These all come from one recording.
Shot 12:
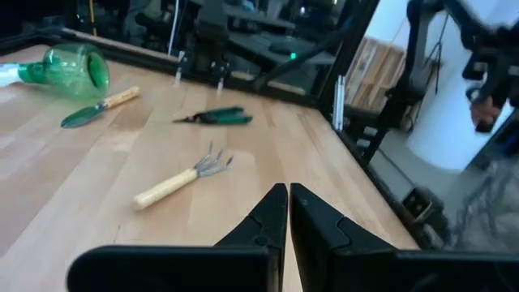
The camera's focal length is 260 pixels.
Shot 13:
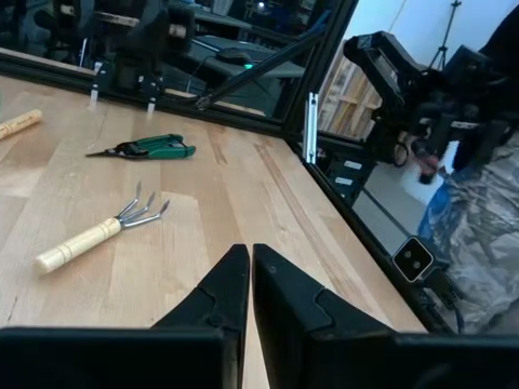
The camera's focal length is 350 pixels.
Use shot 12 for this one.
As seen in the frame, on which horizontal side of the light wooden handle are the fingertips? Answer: right
